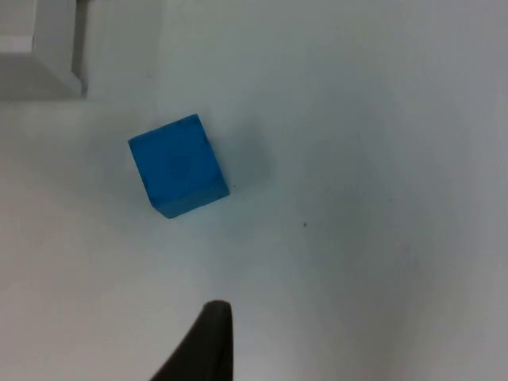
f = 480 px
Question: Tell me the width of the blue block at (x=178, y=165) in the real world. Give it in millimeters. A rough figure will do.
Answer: 49mm

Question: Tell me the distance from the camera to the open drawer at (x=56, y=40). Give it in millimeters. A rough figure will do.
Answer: 349mm

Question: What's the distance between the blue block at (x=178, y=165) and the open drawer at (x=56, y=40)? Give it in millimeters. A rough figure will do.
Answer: 136mm

